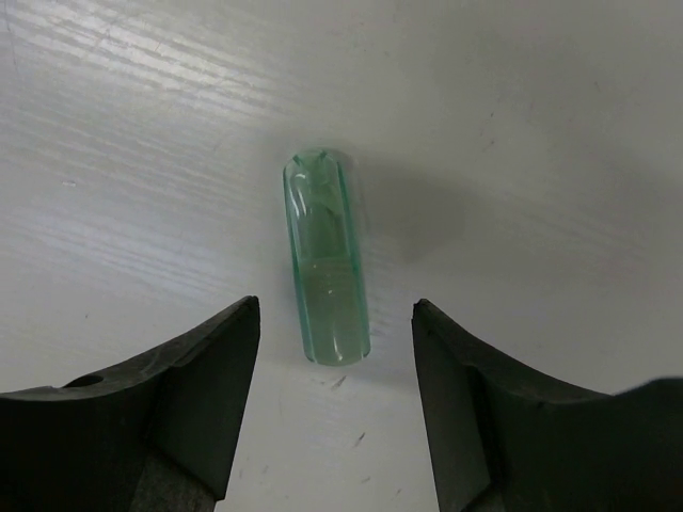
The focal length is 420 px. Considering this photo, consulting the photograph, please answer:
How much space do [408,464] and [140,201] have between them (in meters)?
0.17

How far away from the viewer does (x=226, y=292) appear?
16.8 centimetres

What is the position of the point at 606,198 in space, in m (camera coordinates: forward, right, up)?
(0.154, 0.095, 0.020)

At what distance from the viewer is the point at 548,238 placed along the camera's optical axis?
0.16 meters

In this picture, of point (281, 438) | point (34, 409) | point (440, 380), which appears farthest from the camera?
point (281, 438)

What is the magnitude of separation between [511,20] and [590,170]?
60 mm

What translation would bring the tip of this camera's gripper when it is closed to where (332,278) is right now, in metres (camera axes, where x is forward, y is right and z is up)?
(0.005, -0.001, 0.010)

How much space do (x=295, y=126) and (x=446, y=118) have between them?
51mm

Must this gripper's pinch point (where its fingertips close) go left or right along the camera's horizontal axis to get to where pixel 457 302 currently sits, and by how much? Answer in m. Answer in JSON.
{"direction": "right", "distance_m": 0.049}

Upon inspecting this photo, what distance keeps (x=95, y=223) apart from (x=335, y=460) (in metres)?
0.15

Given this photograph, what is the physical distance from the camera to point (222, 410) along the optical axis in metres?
0.11

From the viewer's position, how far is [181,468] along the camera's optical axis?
0.08 m

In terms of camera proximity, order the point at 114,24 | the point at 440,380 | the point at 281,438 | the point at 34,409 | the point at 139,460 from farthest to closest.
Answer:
the point at 281,438, the point at 114,24, the point at 440,380, the point at 139,460, the point at 34,409

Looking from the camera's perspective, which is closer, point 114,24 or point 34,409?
point 34,409

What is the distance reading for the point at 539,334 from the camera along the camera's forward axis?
17.9 cm

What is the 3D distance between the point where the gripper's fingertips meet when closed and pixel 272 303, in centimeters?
3.3

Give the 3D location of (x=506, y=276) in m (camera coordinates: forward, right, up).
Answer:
(0.167, 0.062, -0.010)

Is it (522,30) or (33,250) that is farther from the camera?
(33,250)

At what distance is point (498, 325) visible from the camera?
0.18 metres

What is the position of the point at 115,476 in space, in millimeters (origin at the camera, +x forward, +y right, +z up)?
(63, -36, -34)

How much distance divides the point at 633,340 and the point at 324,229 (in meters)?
0.14

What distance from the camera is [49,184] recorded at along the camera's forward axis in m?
0.15

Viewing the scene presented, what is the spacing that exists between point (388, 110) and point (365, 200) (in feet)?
0.10

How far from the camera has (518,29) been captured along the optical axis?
131 millimetres

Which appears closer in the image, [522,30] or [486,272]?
[522,30]

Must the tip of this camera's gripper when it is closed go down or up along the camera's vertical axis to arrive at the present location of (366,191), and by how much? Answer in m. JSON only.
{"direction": "up", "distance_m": 0.041}

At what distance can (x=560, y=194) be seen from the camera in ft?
0.50
